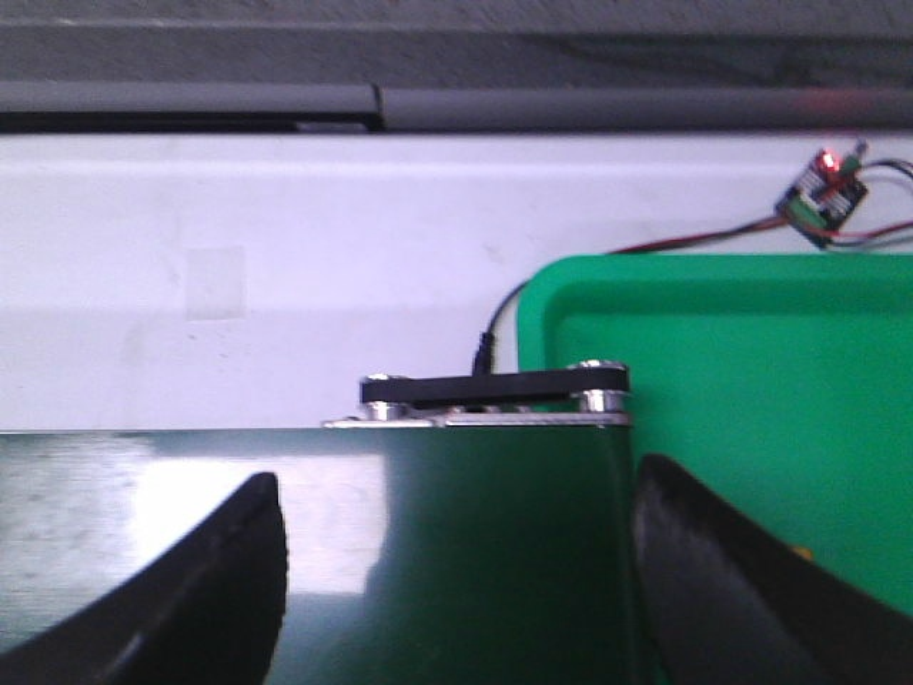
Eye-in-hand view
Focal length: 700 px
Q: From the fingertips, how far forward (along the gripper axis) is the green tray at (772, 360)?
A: about 23.9cm
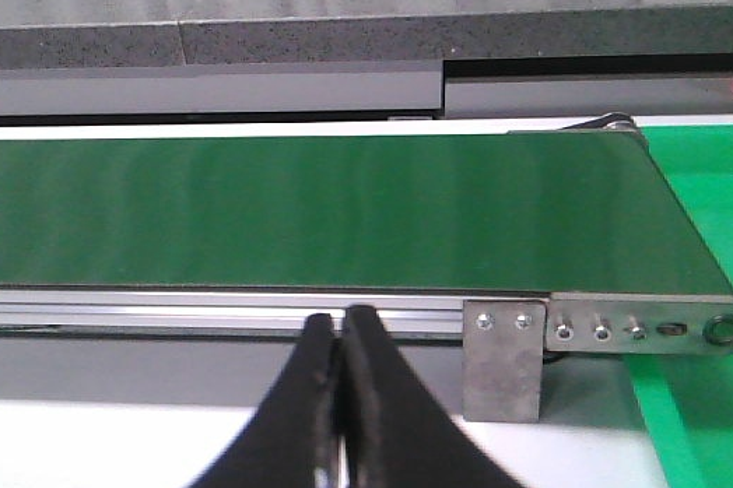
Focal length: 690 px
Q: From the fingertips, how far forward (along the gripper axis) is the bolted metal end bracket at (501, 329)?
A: about 15.1cm
